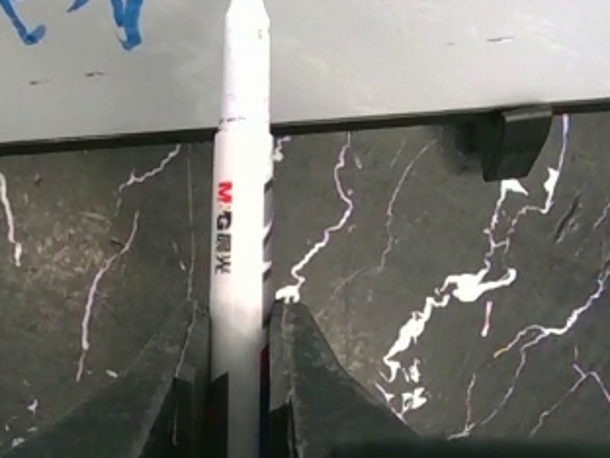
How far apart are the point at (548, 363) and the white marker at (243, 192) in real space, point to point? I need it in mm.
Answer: It's about 170 mm.
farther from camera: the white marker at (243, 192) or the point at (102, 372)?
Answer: The point at (102, 372), I'd say.
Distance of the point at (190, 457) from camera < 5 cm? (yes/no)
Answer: no
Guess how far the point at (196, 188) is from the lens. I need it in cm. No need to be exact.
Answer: Roughly 25 cm.
